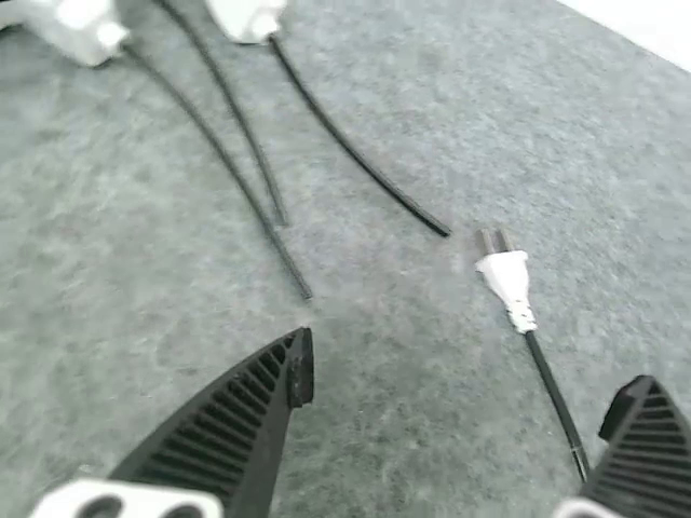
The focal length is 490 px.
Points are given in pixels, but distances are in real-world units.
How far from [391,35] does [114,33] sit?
0.534 ft

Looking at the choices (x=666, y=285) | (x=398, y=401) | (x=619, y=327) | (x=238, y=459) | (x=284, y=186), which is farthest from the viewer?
(x=666, y=285)

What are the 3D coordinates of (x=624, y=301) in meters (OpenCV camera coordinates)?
(0.150, 0.024, 0.273)

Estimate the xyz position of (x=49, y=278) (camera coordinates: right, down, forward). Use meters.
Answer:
(-0.101, 0.006, 0.162)

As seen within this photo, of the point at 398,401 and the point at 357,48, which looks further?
the point at 357,48

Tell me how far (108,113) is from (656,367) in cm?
29.2

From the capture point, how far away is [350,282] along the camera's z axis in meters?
0.207

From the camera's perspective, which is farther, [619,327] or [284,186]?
[619,327]

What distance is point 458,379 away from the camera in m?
0.208

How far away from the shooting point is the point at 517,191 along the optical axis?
0.912 feet

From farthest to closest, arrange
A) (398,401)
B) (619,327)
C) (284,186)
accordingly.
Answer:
(619,327)
(284,186)
(398,401)

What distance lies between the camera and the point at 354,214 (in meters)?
0.224

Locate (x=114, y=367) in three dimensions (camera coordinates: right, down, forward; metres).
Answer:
(-0.078, 0.035, 0.159)

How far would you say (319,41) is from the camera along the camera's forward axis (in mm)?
267

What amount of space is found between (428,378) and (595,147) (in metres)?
0.222

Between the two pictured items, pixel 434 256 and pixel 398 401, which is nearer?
pixel 398 401

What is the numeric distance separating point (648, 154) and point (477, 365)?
0.800 feet

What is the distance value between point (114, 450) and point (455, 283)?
0.500 feet

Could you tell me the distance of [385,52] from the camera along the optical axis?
0.285 metres

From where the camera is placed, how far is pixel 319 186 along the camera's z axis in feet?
0.734

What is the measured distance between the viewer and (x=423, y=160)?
25.8cm

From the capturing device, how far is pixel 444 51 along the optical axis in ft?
1.012

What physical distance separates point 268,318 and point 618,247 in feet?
0.722
